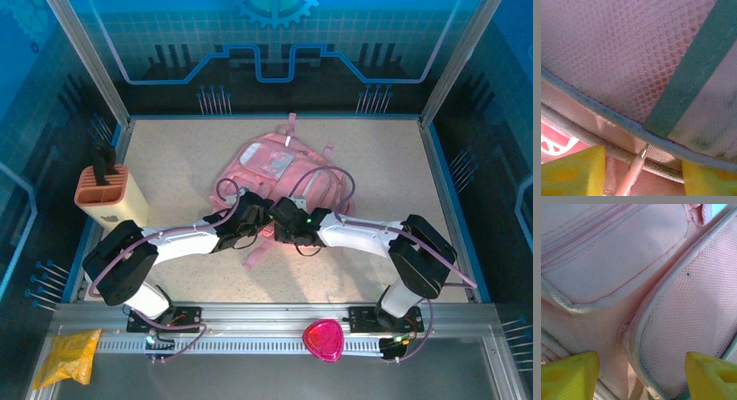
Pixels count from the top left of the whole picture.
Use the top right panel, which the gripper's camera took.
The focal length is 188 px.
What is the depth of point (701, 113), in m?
0.07
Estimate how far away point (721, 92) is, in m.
0.07
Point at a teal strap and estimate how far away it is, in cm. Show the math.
Position in the image: (712, 40)
Edges: (696, 37), (724, 56)
Size in pixels = sqrt((724 - 696)^2 + (56 - 37)^2) = 34 px
Real size: about 1.1 cm
Distance from the camera = focal length * real size / size in pixels = 188 * 1.1 / 34 = 6.1 cm
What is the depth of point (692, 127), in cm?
7.3
